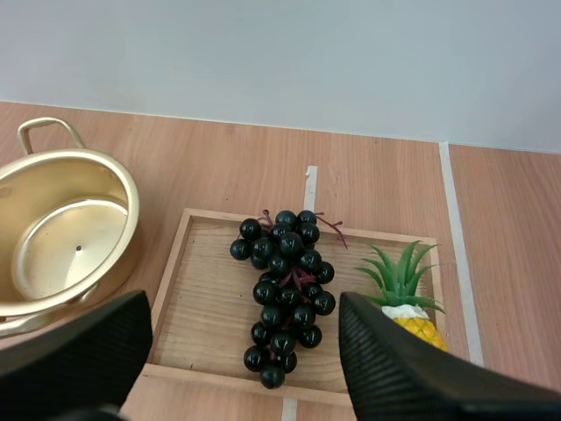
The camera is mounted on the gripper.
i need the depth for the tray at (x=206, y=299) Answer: 32.4 centimeters
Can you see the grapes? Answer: yes
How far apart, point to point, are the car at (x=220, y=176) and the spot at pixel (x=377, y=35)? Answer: car not visible
